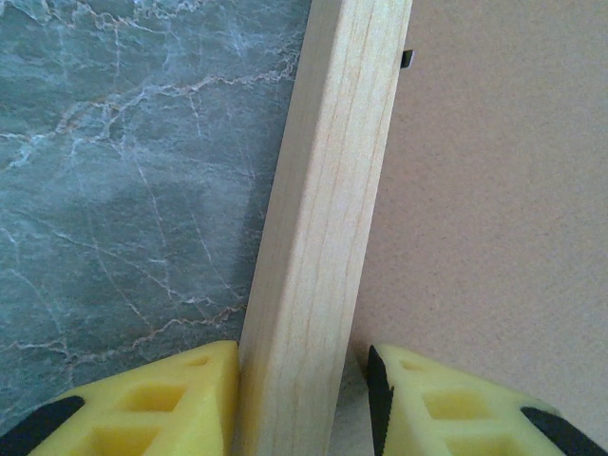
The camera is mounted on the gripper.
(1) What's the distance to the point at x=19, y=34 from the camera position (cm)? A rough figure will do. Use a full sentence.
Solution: The range from the camera to the point at x=19, y=34 is 8 centimeters.
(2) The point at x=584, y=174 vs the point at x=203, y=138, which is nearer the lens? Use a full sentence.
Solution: When the point at x=584, y=174 and the point at x=203, y=138 are compared by distance to the camera, the closer is the point at x=203, y=138.
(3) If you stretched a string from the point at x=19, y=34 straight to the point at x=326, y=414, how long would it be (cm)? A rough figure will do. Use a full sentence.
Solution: The point at x=19, y=34 and the point at x=326, y=414 are 11 centimeters apart.
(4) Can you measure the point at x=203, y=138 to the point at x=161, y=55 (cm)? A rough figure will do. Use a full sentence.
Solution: The point at x=203, y=138 and the point at x=161, y=55 sit about 2 centimeters from each other.
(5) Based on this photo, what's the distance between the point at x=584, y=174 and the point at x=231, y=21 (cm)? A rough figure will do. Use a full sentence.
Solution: The point at x=584, y=174 and the point at x=231, y=21 are 15 centimeters apart.
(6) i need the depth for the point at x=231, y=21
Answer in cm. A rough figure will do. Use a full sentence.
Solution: From the lens, the point at x=231, y=21 is about 10 centimeters away.
